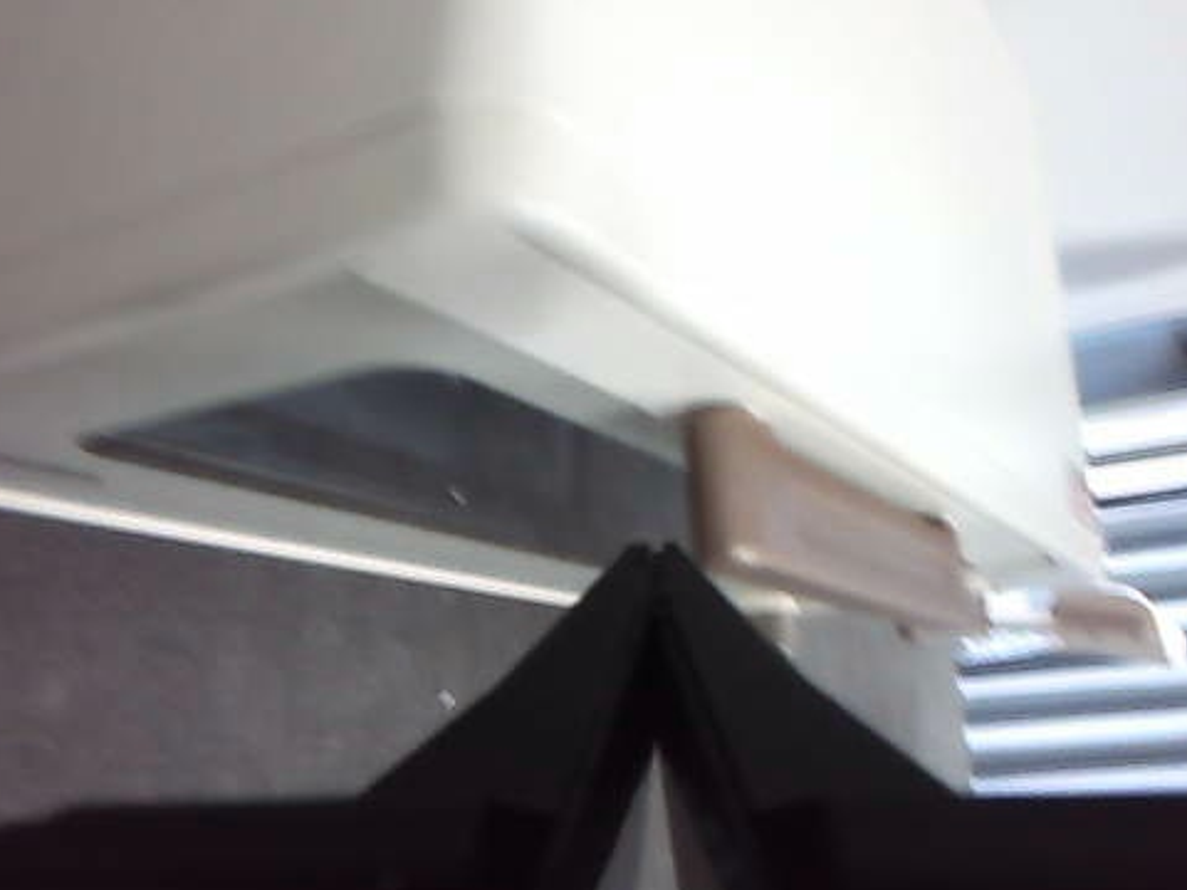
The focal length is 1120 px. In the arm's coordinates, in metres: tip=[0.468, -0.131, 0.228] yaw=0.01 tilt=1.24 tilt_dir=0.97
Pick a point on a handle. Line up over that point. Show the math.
Handle: at (819, 530)
Spot straight below the gripper: (595, 636)
Gap right in the image ≈ 0.081 m
Gap up in the image ≈ 0.040 m
Image right, in the arm's axes = (cos(yaw), sin(yaw)) = (cos(0.01), sin(0.01)) = (1.000, 0.010)
Image up, in the arm's axes = (-sin(yaw), cos(yaw)) = (-0.010, 1.000)
Move = gap right × image right + gap up × image up = 0.081 × (1.000, 0.010) + 0.040 × (-0.010, 1.000) = (0.081, 0.041) m
New position = tip + move = (0.468, -0.131) + (0.081, 0.041) = (0.549, -0.090) m
Distance to move = √(0.081² + 0.041²) = 0.091 m
Lined up to begin with (within 0.02 m)? 0.091 ≥ 0.02, so no
